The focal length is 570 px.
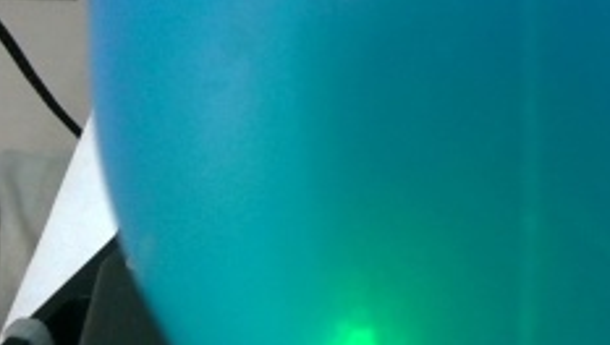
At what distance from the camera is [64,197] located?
0.289m

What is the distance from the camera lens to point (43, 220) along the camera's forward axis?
418 millimetres

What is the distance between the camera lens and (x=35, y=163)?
1.477 feet

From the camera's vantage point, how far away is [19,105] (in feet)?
3.638

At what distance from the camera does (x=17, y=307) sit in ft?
0.867
